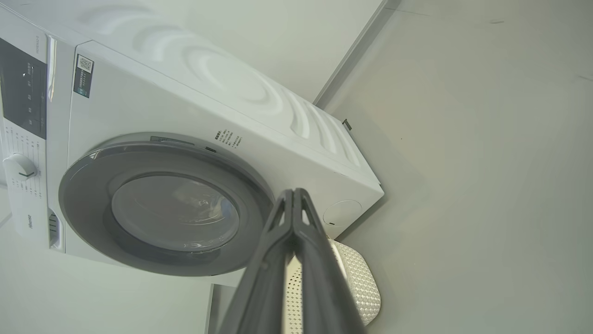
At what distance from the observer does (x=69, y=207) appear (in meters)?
0.392

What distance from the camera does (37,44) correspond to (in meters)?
0.282

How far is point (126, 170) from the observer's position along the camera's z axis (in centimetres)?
37.4
